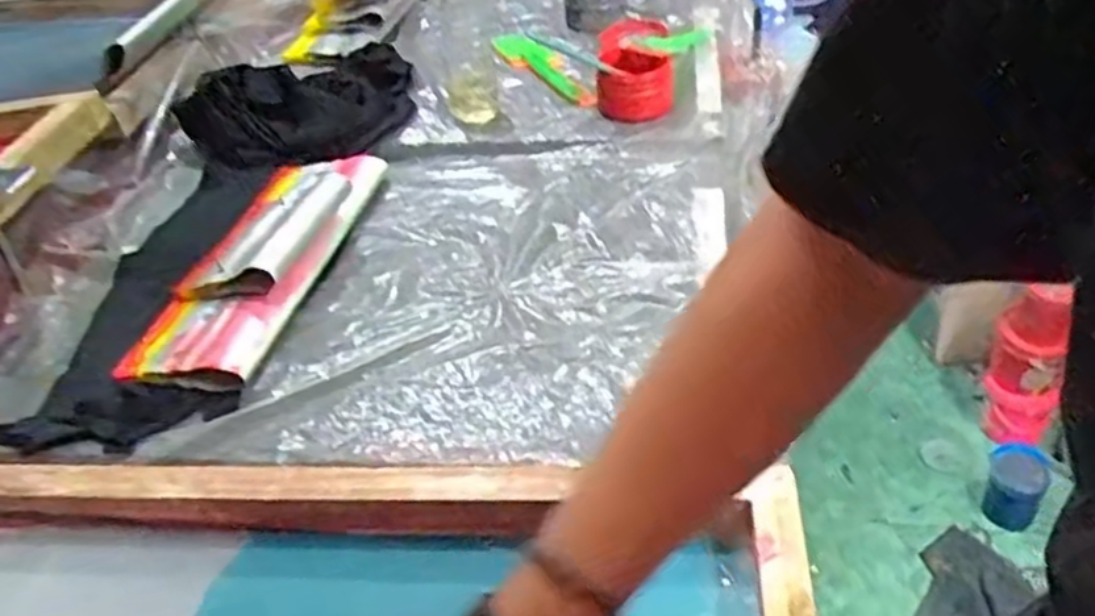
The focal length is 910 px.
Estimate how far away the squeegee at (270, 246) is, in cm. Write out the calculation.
Opposite edges: (113, 376), (386, 163)
Actual size ≈ 33.7 cm
Apparent size = sqrt((386 - 113)^2 + (376 - 163)^2) = 346 px
Depth = focal length * actual size / apparent size = 910 * 33.7 / 346 = 88.6 cm
